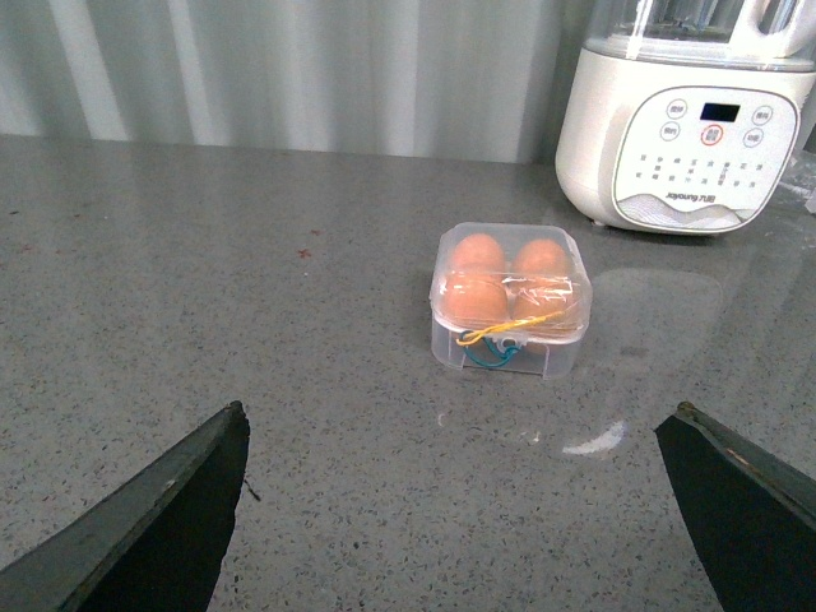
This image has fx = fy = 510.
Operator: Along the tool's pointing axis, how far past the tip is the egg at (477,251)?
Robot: 25.1 centimetres.
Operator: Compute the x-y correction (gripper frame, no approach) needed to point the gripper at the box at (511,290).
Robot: 5.5 centimetres right, 7.4 centimetres down.
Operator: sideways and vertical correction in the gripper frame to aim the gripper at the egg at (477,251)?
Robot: 4.0 centimetres right, 7.0 centimetres down.
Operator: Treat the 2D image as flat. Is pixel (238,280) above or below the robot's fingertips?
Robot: Above.
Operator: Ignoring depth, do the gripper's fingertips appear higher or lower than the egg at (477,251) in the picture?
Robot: Lower.
